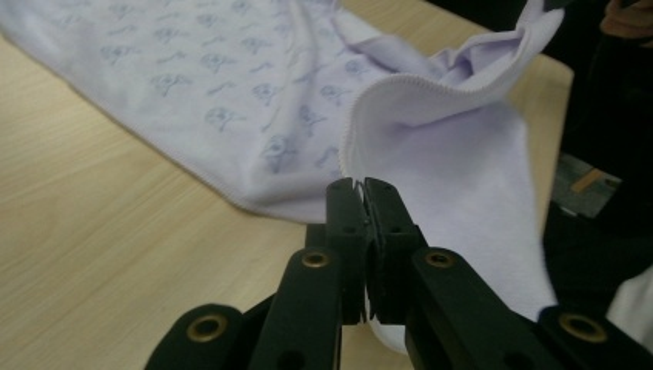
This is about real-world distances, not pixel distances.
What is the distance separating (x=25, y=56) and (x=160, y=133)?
12.5cm

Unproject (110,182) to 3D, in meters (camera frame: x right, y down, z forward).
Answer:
(-0.128, -0.002, 0.196)

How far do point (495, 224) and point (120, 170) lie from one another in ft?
0.785

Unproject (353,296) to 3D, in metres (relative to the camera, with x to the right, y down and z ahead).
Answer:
(0.006, 0.026, 0.077)

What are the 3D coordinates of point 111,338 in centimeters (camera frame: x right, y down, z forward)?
(-9.6, 6.8, 14.8)

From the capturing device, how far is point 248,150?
0.230 metres

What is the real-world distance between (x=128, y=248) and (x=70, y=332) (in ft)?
0.142

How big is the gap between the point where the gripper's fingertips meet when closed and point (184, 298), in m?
0.107

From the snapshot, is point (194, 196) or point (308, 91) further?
point (308, 91)

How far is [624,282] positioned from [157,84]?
0.422 m

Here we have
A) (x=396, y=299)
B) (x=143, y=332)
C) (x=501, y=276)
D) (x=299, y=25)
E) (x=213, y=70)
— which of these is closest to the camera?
(x=396, y=299)

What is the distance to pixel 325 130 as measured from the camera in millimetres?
262

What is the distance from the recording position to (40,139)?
0.665ft

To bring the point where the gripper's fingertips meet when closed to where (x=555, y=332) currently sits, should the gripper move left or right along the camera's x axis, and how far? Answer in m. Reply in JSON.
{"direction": "right", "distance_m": 0.027}

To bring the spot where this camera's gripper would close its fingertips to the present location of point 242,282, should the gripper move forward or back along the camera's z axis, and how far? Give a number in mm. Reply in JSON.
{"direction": "forward", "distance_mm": 63}

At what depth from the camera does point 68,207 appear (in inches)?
7.11

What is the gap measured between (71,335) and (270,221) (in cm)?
10.7

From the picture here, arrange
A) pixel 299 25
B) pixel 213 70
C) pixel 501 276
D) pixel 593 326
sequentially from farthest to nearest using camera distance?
pixel 299 25
pixel 213 70
pixel 501 276
pixel 593 326

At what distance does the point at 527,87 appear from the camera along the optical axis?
0.384 meters

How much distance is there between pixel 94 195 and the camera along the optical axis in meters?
0.189

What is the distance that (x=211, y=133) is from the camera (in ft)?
0.773

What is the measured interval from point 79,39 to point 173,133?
0.439ft

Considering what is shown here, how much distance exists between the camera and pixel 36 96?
0.223m

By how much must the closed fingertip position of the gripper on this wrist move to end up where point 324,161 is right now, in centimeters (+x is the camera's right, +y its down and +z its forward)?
(-1.1, -2.5, 12.7)

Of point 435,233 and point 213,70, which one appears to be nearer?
point 435,233

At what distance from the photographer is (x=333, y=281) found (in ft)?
0.208

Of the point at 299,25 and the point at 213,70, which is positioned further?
the point at 299,25
